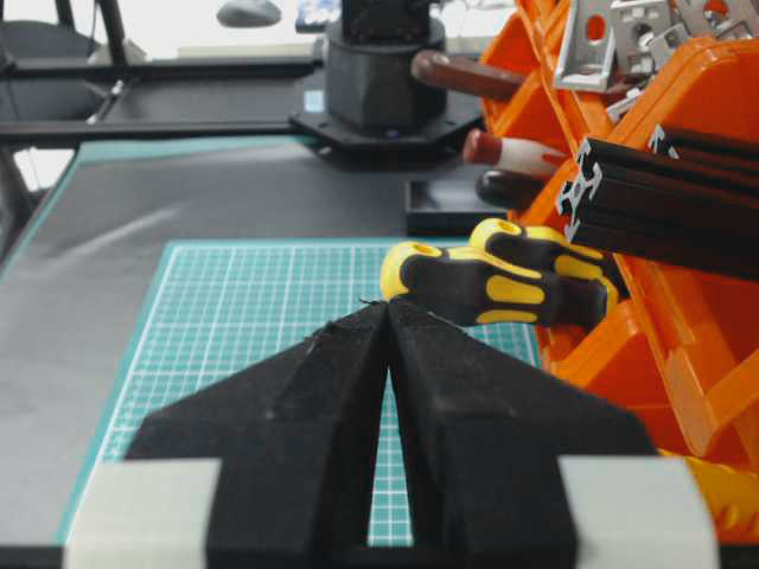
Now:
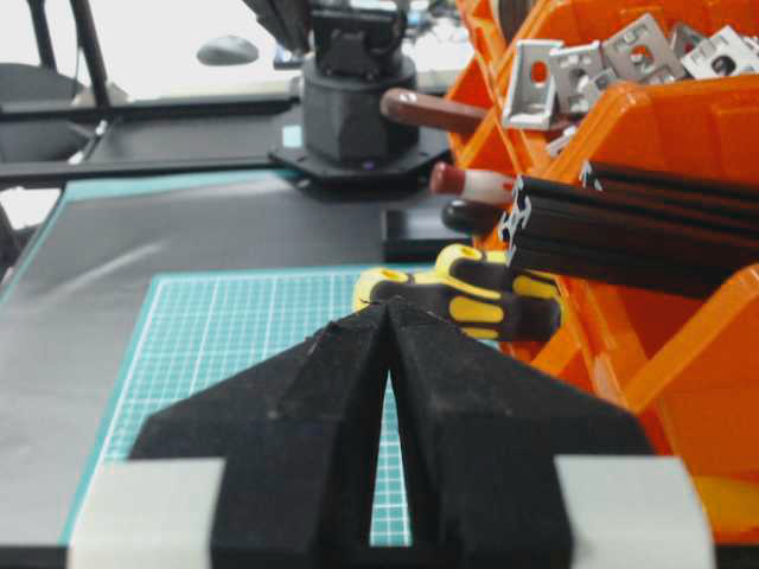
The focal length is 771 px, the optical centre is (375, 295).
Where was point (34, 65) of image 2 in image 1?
[52, 23]
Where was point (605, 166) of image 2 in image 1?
[680, 131]
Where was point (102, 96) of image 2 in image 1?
[119, 55]
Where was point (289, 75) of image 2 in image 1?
[312, 37]
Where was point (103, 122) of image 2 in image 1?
[120, 82]
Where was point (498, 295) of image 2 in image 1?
[538, 275]
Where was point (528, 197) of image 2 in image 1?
[597, 163]
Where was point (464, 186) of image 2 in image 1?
[500, 156]
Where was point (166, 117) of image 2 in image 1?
[184, 79]
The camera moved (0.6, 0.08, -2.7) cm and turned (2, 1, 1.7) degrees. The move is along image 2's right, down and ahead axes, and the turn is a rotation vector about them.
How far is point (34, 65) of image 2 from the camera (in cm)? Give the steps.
Same point in image 1: (52, 23)
Lens distortion: small
Corrected for the turn = (52, 23) rotated by (-2, -1, -1.7) degrees = (32, 61)
Parallax in y = 61 − 65 = -4 px, too small to triangulate
Depth ≈ 162.9 cm
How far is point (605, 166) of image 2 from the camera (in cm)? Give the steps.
Same point in image 1: (680, 131)
Lens distortion: small
Corrected for the turn = (680, 131) rotated by (-2, -1, -1.7) degrees = (658, 151)
Parallax in x = 658 − 605 = 53 px
Pixels from centre = 658 − 375 = 283 px
Depth = (focal length × move right − pixels from centre × move ahead) ÷ parallax = (771 × 0.6 − 283 × (-2.7)) ÷ 53 = (462.6 − (-764.1)) ÷ 53 = 1226.7 ÷ 53 = 23.1 cm
